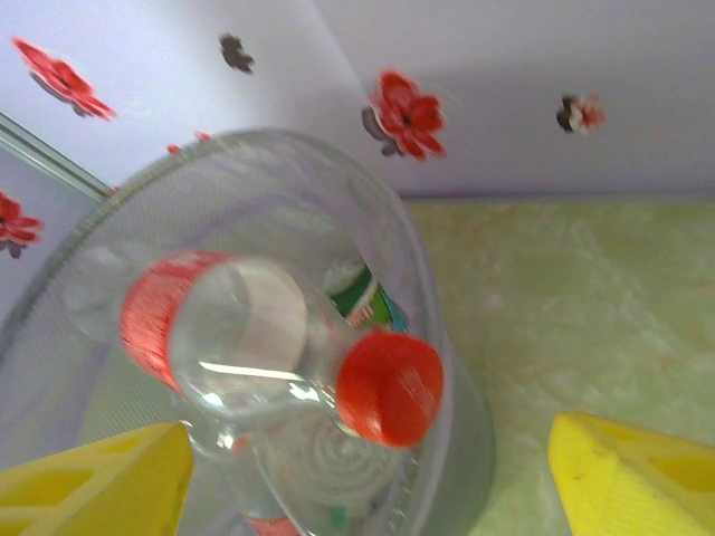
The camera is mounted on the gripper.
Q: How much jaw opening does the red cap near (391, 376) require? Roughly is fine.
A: Roughly 3 cm.
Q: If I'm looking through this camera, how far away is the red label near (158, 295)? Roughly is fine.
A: Roughly 16 cm.
